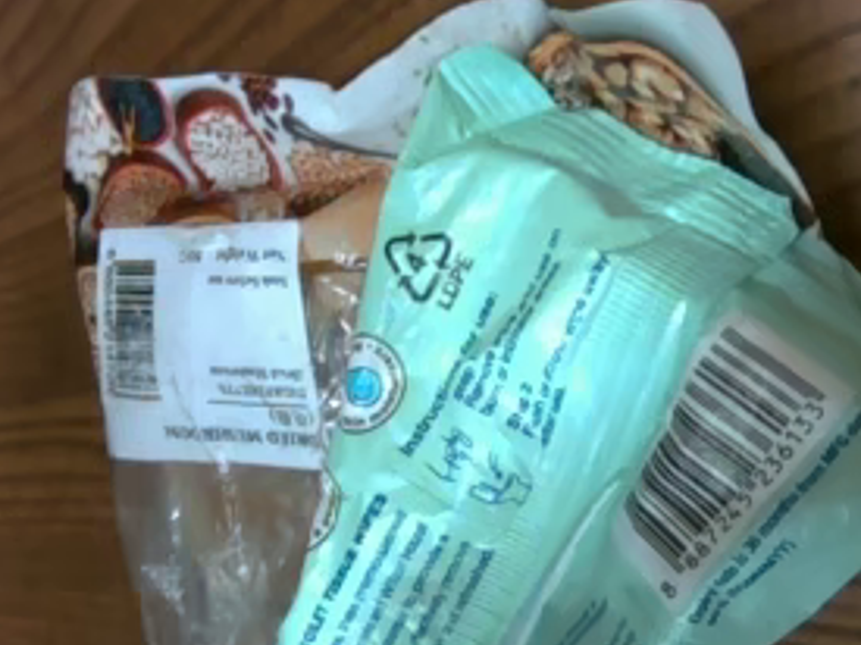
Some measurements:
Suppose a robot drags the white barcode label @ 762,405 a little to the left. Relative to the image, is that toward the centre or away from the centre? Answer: Toward the centre.
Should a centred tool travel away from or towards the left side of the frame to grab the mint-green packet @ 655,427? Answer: Away from.
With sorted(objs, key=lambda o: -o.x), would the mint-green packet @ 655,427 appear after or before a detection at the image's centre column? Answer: Before.
